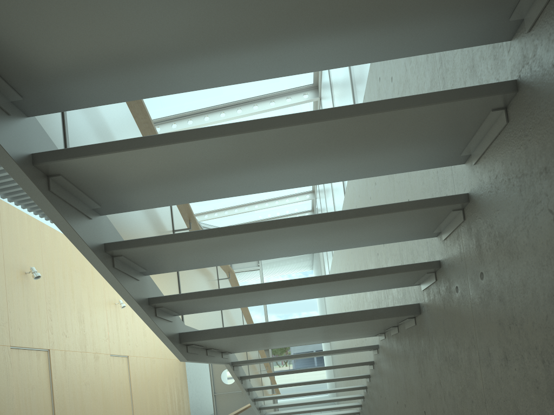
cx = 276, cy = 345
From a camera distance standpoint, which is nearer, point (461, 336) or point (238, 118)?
point (461, 336)

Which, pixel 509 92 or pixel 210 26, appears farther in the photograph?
pixel 509 92

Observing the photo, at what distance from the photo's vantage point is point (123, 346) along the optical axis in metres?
10.0

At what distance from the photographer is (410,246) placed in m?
2.88

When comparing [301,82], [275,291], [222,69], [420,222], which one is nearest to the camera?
[222,69]

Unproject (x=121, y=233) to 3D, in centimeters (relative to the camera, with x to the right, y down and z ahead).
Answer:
(-75, -54, 222)

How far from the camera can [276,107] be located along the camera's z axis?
8.10 metres

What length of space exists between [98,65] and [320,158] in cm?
76

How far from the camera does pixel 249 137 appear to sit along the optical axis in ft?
4.76

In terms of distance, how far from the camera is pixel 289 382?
1464 cm

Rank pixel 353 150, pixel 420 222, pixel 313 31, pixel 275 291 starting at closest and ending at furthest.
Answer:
pixel 313 31 → pixel 353 150 → pixel 420 222 → pixel 275 291

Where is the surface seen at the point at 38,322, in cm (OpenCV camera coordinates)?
(-360, -33, 695)

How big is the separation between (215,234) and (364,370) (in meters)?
4.47

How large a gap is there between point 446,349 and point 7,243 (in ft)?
20.8

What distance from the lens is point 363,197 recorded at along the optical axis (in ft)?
14.6

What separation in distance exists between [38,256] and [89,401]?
2.64 meters

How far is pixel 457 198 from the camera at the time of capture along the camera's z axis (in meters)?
1.84

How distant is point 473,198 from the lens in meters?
1.80

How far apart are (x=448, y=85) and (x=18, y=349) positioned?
6.36 m

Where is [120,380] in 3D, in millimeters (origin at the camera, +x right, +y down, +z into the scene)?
(-3317, 758, 9734)

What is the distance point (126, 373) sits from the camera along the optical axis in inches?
397

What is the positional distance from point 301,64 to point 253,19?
0.23 meters

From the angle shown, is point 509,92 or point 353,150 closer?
point 509,92
